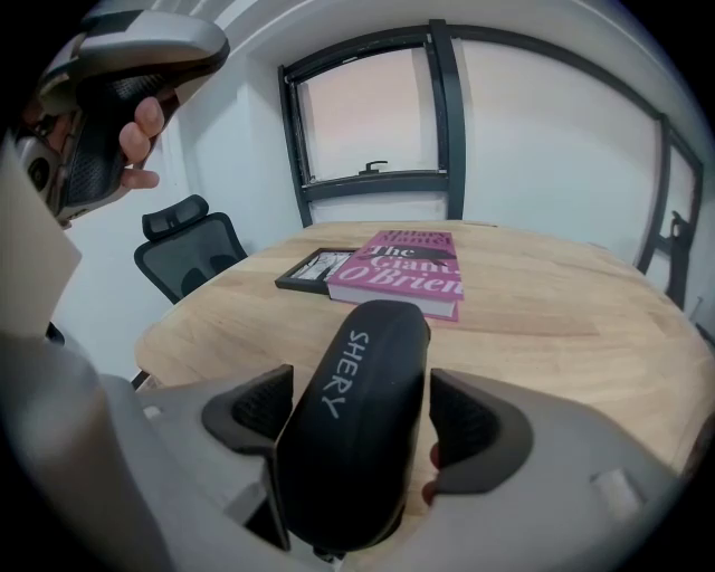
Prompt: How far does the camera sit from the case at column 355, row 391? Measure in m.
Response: The case at column 355, row 391 sits about 0.074 m away.

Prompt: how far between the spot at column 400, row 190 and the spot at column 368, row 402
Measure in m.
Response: It comes to 0.957 m.

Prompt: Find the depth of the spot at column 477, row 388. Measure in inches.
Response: It's roughly 2.6 in from the lens.

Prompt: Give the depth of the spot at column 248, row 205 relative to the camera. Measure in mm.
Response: Close to 872 mm.

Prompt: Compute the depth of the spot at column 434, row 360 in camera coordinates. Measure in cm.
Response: The spot at column 434, row 360 sits about 13.2 cm away.

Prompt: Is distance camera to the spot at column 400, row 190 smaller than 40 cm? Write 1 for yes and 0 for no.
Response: 0

